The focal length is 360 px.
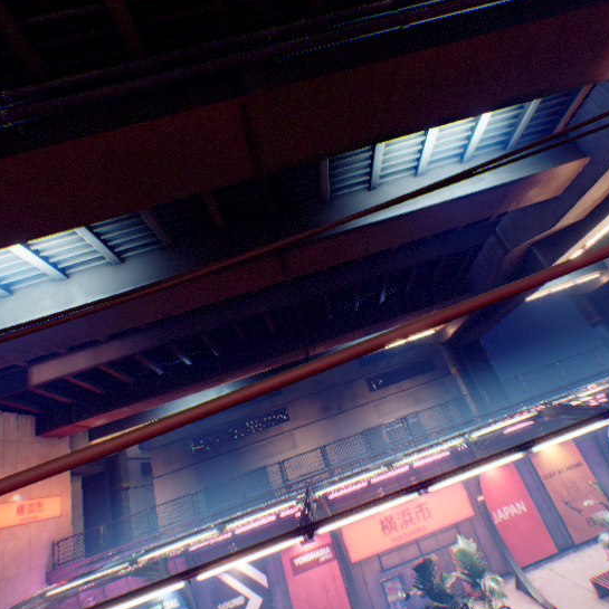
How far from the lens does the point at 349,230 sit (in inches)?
462

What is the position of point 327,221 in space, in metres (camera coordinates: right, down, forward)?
(0.81, -2.80, 11.85)

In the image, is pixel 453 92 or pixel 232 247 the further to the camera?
pixel 232 247

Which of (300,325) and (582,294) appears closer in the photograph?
(300,325)

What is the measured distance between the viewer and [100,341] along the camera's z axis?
1667cm

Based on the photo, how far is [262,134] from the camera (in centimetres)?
744

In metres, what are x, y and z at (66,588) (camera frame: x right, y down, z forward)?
(-6.14, 7.32, 9.77)

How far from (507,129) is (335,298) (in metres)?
11.9

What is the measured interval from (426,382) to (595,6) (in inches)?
1512

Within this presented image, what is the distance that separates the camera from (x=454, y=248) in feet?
64.9

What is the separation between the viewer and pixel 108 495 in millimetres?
28777

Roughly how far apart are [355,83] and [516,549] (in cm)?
2175

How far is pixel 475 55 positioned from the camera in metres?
7.18

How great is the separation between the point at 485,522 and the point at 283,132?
19.7 m

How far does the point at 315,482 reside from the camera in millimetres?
12540

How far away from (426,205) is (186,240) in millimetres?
8143

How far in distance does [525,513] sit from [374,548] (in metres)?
7.89

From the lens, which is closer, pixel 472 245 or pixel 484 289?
pixel 472 245

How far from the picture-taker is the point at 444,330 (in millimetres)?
28941

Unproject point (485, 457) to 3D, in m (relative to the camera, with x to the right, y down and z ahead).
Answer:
(3.72, 3.12, 7.31)

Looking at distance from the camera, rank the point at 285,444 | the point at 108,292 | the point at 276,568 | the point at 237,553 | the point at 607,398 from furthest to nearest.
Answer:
the point at 285,444 > the point at 276,568 > the point at 607,398 > the point at 108,292 > the point at 237,553

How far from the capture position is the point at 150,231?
37.0 ft

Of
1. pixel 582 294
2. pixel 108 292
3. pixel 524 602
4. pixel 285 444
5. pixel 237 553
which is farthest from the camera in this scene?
pixel 285 444
